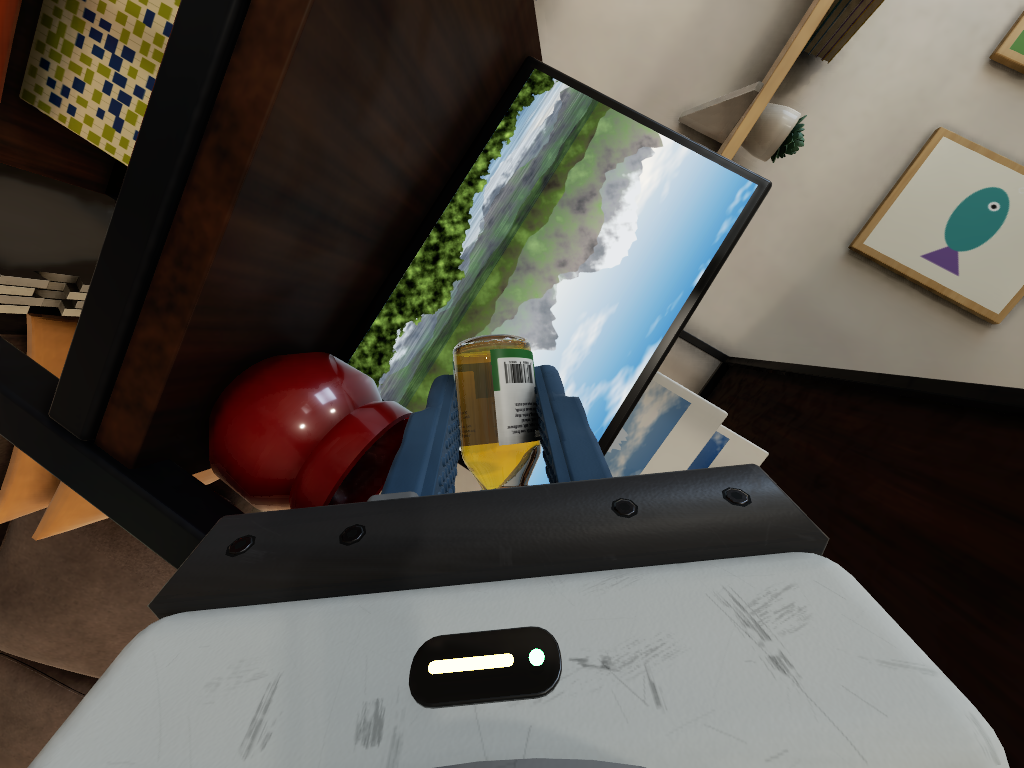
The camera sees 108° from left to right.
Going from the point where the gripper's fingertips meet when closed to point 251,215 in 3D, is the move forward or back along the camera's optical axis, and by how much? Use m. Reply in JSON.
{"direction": "back", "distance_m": 0.045}

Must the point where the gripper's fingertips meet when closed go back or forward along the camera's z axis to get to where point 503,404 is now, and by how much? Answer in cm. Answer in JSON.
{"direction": "back", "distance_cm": 2.9}

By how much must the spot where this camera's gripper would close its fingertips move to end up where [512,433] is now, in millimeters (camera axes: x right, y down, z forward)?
(7, 15, -29)

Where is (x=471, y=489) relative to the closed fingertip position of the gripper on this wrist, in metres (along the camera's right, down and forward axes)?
(-0.104, 0.285, 0.859)

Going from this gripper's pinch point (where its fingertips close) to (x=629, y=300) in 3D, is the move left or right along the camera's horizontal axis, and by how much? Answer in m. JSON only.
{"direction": "right", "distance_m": 0.067}

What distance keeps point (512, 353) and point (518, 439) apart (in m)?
0.032

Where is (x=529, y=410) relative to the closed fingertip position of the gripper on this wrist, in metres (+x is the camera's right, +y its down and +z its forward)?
(0.013, 0.007, -0.024)

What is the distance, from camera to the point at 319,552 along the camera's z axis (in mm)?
66

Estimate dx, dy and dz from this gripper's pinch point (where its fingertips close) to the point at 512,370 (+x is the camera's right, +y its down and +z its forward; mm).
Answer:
(7, -8, -26)

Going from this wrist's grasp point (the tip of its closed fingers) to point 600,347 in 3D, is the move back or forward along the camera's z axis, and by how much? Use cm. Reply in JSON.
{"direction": "forward", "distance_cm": 2.8}

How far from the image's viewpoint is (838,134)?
2.558 feet

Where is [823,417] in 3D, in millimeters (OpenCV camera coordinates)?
(393, 42, 473)

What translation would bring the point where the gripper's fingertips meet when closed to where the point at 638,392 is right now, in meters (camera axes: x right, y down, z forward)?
(0.070, 0.002, 0.026)

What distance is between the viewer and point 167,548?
0.126m

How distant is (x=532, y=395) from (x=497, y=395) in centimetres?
1.5

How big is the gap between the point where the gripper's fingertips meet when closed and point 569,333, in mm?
55

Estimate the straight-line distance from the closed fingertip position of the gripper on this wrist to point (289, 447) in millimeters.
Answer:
82

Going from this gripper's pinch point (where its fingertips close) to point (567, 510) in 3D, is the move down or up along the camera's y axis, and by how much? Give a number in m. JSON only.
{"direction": "down", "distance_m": 0.021}

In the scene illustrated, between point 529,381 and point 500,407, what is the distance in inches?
0.64

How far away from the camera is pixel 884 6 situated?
742mm
